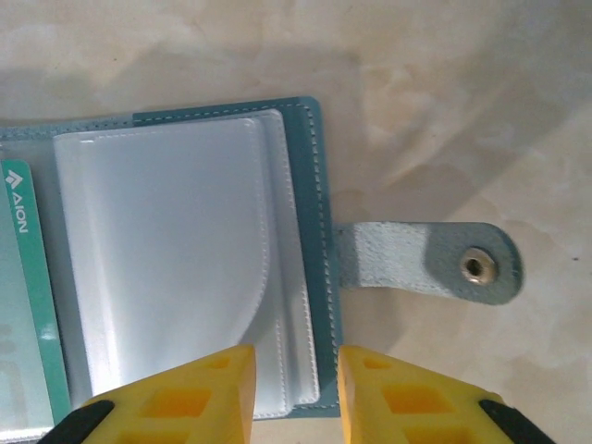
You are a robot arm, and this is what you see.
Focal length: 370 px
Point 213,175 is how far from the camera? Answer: 11.2 cm.
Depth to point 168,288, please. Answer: 11.4 cm.
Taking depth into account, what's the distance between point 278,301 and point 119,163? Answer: 6.5 cm.
